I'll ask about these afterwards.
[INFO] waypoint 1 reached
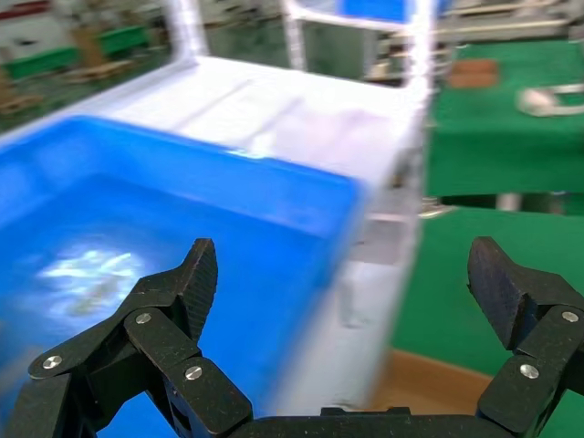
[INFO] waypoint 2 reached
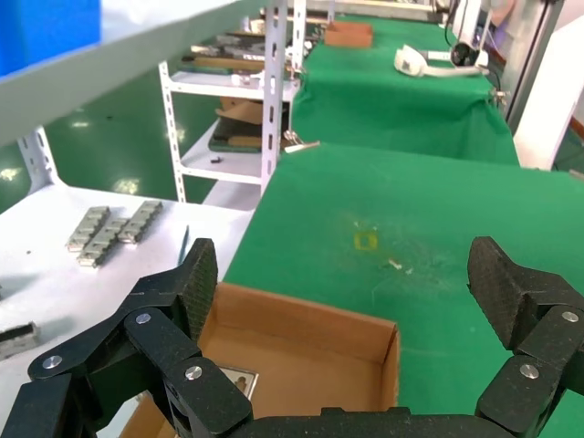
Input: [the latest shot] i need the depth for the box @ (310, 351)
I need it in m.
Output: approximately 0.39m
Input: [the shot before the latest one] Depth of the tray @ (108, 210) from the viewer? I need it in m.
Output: approximately 0.45m
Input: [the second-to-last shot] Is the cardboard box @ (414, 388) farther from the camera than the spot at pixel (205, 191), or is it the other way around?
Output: the cardboard box @ (414, 388)
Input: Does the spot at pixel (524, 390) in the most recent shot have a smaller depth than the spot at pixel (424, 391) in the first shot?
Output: yes
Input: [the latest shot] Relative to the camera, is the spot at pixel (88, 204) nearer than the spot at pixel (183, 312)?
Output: no
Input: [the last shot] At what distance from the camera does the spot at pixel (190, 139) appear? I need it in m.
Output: approximately 2.52m
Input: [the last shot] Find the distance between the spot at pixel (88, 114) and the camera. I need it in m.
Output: approximately 2.82m
